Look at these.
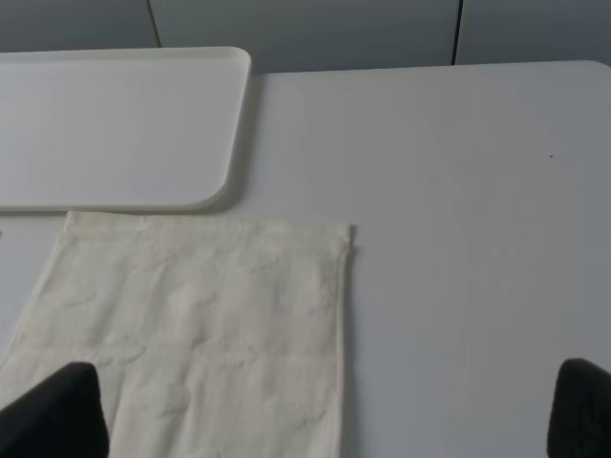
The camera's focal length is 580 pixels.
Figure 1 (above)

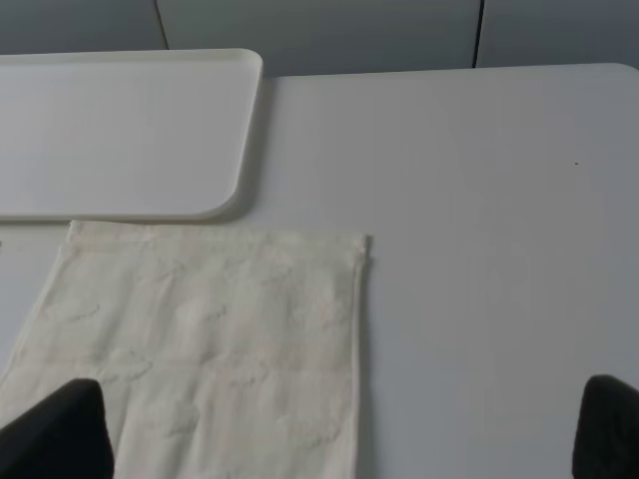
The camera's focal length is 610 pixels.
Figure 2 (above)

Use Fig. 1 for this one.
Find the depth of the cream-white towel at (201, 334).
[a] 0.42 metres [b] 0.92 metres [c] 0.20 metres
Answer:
[a] 0.42 metres
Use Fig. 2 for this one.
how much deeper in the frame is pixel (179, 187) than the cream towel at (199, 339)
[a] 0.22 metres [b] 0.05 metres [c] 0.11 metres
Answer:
[c] 0.11 metres
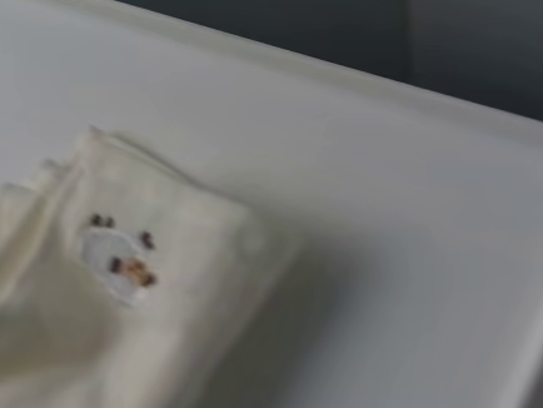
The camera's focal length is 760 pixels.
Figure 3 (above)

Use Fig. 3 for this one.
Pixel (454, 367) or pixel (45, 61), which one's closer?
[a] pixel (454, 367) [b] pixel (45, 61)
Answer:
[a] pixel (454, 367)
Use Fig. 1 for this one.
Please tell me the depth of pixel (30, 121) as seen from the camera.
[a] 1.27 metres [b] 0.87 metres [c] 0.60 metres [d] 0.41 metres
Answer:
[c] 0.60 metres
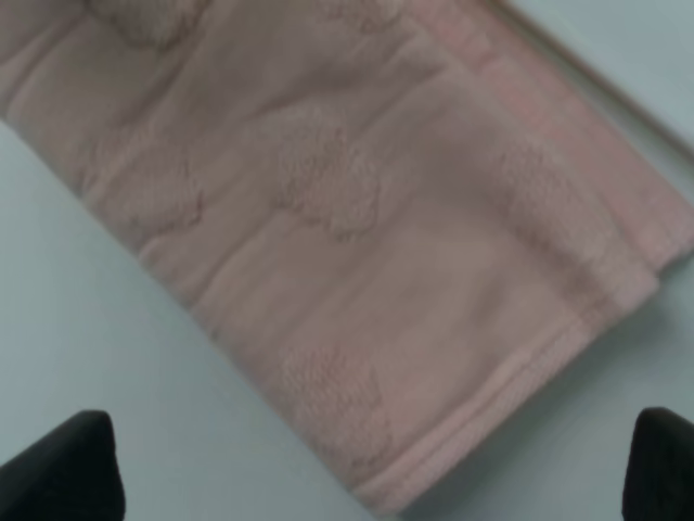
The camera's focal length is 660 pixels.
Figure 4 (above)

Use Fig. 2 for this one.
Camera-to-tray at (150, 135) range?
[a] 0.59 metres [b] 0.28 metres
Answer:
[a] 0.59 metres
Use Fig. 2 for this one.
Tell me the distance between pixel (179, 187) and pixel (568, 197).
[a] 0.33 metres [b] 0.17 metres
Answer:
[a] 0.33 metres
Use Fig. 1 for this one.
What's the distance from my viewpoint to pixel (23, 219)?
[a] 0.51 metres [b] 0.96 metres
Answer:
[a] 0.51 metres
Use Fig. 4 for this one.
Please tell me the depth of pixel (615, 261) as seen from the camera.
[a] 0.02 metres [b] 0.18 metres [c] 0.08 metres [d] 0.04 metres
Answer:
[b] 0.18 metres
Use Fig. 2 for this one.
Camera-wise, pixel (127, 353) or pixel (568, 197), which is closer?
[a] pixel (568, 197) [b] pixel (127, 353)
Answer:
[b] pixel (127, 353)
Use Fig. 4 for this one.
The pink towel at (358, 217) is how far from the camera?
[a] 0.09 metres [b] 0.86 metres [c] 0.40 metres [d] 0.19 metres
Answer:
[d] 0.19 metres
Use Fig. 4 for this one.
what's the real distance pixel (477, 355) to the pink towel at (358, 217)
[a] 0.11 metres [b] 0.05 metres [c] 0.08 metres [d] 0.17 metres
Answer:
[b] 0.05 metres
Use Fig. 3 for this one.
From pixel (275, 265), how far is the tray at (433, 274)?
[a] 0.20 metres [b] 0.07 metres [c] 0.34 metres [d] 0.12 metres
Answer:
[b] 0.07 metres
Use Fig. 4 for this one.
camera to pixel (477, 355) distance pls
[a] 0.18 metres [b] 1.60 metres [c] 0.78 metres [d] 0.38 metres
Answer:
[a] 0.18 metres
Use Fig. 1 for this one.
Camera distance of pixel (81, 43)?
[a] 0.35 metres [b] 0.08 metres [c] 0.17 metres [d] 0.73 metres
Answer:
[d] 0.73 metres
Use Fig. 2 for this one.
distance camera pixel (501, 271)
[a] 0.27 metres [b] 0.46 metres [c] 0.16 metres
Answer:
[b] 0.46 metres
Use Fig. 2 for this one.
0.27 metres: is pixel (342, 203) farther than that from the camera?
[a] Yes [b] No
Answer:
[a] Yes
